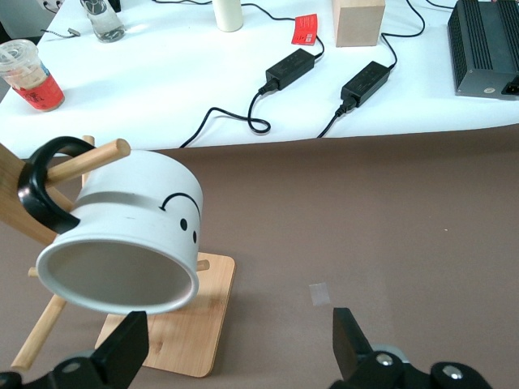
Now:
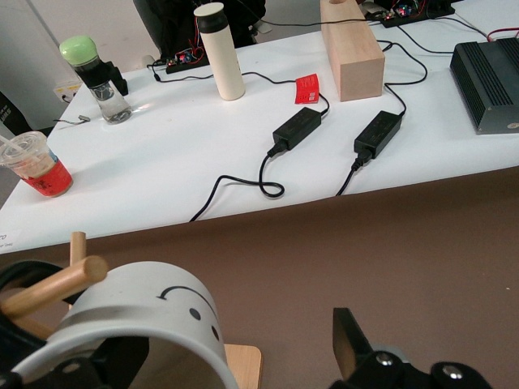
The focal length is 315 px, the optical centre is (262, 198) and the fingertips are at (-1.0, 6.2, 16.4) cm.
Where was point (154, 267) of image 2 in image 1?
[166, 165]
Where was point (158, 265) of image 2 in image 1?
[170, 162]
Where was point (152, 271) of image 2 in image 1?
[163, 169]
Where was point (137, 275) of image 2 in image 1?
[150, 169]
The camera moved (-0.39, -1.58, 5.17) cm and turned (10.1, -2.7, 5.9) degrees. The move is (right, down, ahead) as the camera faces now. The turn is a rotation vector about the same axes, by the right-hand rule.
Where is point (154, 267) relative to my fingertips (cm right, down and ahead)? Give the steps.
Same point in image 1: (166, 165)
Lens distortion: small
Corrected for the turn = (166, 165) rotated by (-10.1, 2.7, -5.9) degrees = (182, 230)
Shift in y = 230 - 267 = -37 px
Pixels from centre = 230 - 198 = 32 px
Depth = (focal length × move down - pixels from centre × move ahead) / shift = (315 × (-1.58) - 32 × 5.17) / (-37) = (-497.7 - 165.44) / (-37) = -663.14 / (-37) = 17.9 cm
Right of the camera = (x - centre x) × depth / focal length = (154 - 262) × 17.9 / 315 = -6.1 cm
Down from the camera = (y - centre y) × depth / focal length = (267 - 198) × 17.9 / 315 = 3.9 cm
Offset = (right, down, depth) - fingertips = (-6.1, 3.9, 17.9) - (-1.0, 6.2, 16.4) = (-5.1, -2.3, 1.5) cm
Would the fingertips close on that exact spot? no
